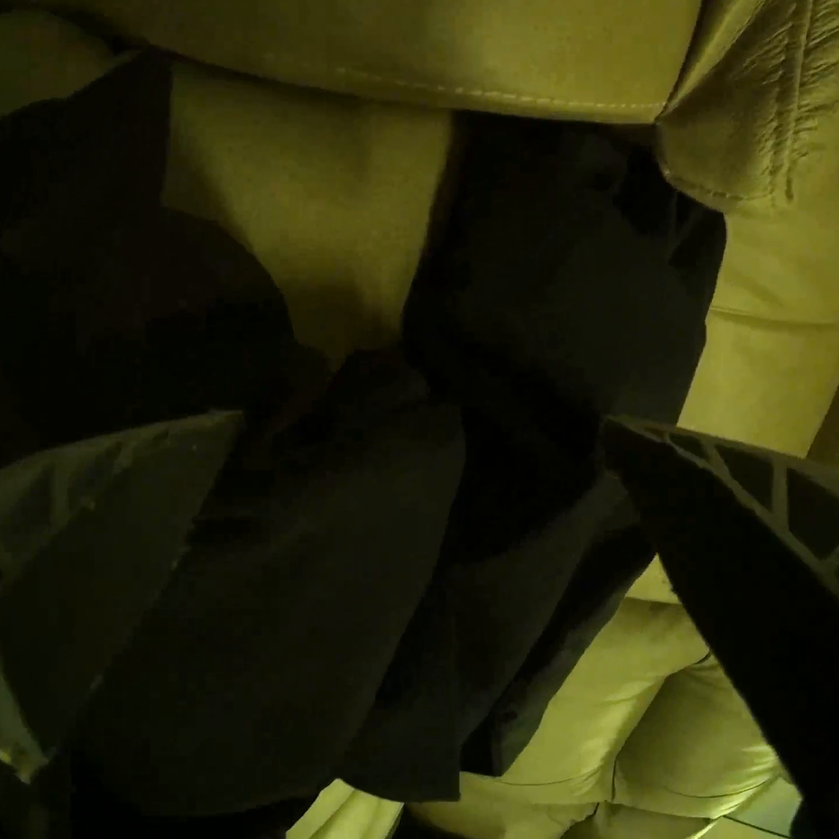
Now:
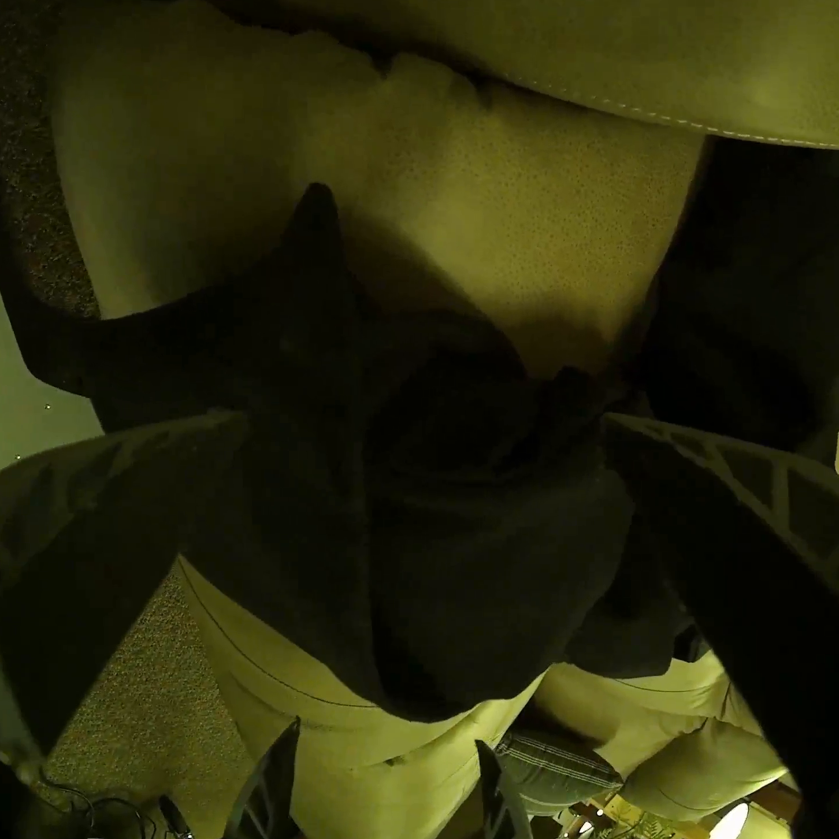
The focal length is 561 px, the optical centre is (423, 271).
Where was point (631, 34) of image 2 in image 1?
out of view
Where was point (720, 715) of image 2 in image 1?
[611, 797]
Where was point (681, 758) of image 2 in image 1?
out of view
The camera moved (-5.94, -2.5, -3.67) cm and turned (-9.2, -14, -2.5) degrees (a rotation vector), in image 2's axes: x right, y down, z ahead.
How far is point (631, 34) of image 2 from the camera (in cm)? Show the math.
Match in image 1: out of view, so can't triangulate
Depth by eye: about 15.5 cm
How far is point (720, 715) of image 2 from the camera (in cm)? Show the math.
Match in image 1: (611, 797)
Lens distortion: too large to triangulate
Depth by eye: about 95.8 cm
